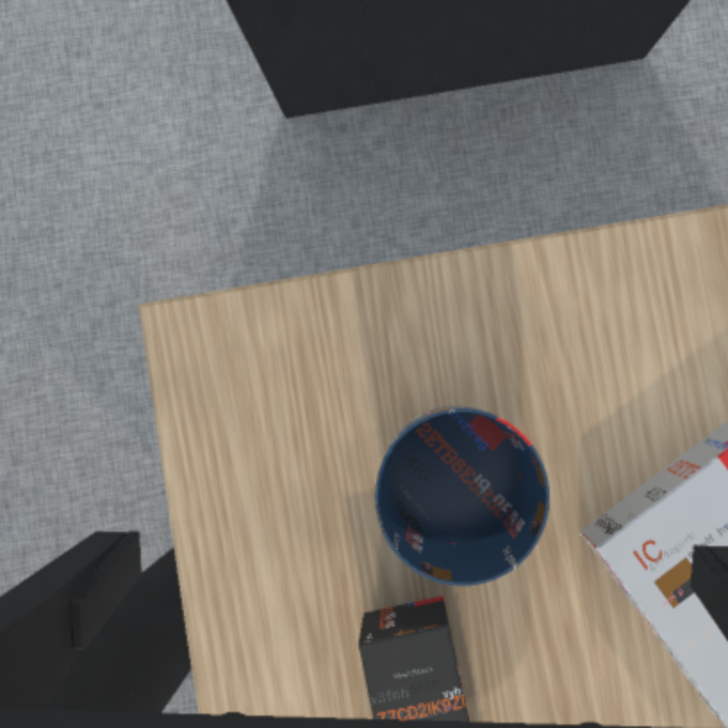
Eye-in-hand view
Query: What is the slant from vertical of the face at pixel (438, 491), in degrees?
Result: 90
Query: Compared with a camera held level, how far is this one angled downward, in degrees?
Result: 87
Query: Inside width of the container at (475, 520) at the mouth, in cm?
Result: 5.9
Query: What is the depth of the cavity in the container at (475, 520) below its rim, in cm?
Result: 4.6
